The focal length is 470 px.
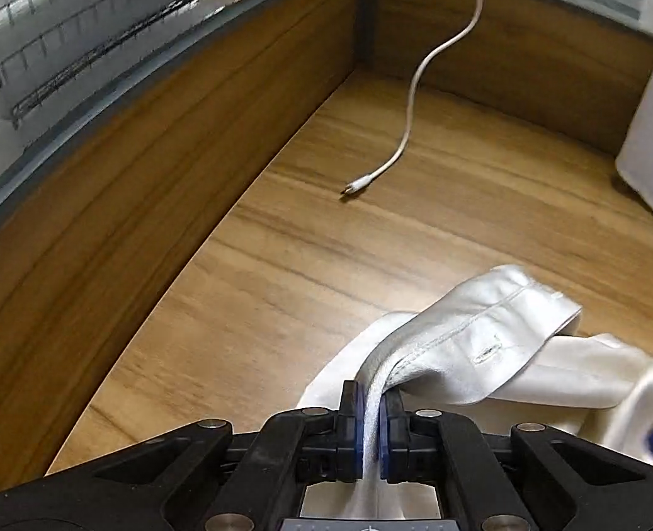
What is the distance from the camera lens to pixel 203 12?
0.841 ft

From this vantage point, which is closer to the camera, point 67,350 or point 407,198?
point 67,350

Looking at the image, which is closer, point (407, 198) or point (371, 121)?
point (407, 198)

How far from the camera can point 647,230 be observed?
1.172 ft

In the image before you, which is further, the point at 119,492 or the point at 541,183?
the point at 541,183

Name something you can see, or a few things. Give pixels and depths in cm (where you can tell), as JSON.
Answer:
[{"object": "thin white cable", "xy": [414, 91]}, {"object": "wooden desk", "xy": [376, 216], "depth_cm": 34.6}]

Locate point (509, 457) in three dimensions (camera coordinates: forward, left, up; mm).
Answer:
(84, -36, -39)

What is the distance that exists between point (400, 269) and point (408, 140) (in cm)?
14.8

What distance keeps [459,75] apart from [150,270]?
35.8 cm

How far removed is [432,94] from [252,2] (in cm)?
24.5

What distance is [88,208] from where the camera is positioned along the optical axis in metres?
0.215

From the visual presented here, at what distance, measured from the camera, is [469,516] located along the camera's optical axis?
2.32 inches

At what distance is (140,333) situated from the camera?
280mm

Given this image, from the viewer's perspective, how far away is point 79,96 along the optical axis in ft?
0.662

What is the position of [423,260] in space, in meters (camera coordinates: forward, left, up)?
(0.321, -0.067, 0.004)

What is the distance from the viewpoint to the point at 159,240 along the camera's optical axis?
0.917ft

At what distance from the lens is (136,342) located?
27.6 centimetres

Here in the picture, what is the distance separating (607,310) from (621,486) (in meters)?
0.286
